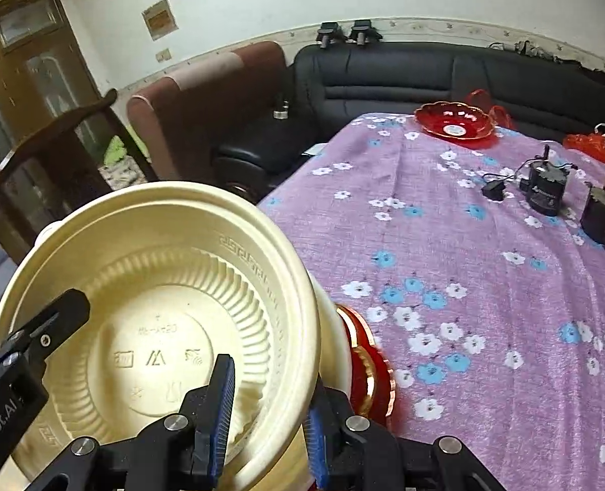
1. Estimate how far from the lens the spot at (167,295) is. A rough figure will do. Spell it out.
Fifteen centimetres.
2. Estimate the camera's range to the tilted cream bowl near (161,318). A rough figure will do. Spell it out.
Fourteen centimetres.
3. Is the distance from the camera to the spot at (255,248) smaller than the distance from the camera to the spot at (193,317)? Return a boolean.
True
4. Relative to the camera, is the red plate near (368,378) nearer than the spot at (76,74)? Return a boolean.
True
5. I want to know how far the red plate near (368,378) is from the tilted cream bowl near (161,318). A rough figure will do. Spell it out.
Eleven centimetres.
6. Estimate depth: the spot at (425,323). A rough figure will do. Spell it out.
Twenty-five centimetres.
